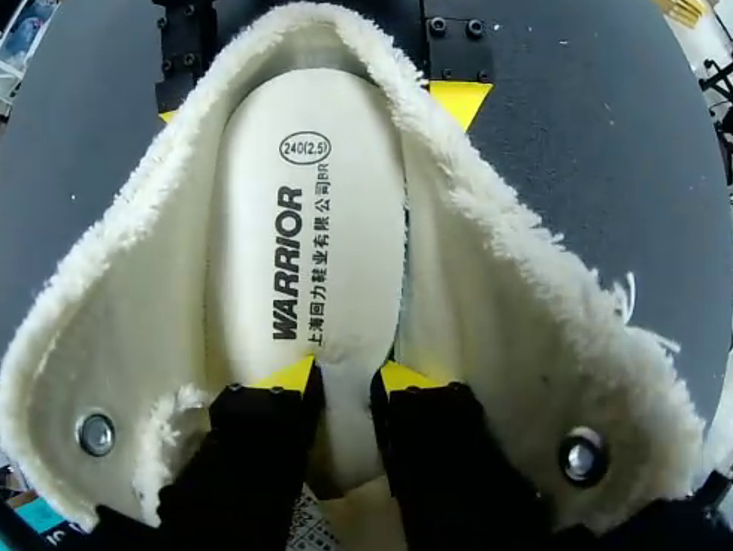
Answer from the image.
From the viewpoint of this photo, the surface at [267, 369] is 9.2 centimeters away.
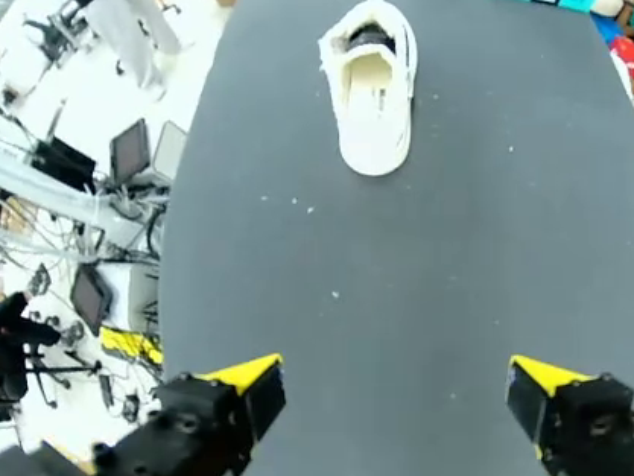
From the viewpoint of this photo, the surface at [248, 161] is 39.6 centimeters away.
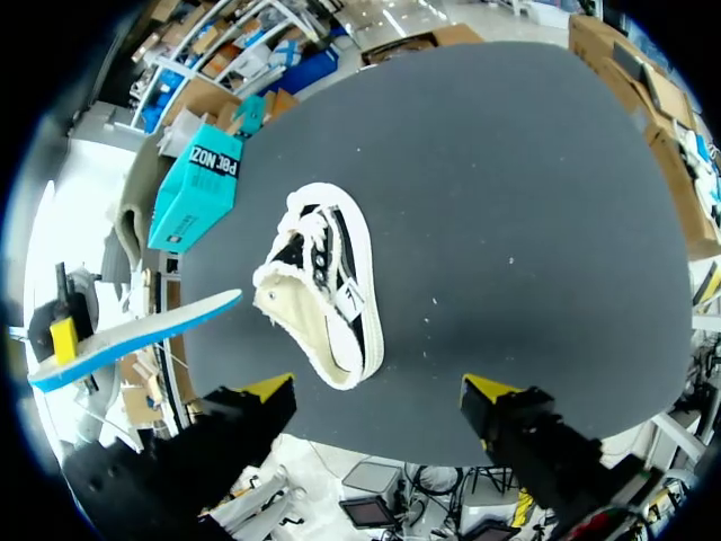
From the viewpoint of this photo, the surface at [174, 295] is 105.5 centimeters away.
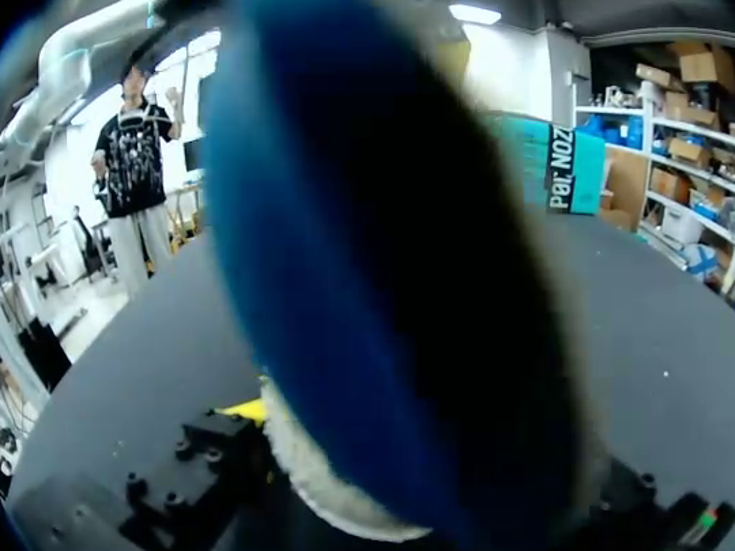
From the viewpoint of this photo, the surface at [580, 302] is 16.8 centimeters away.
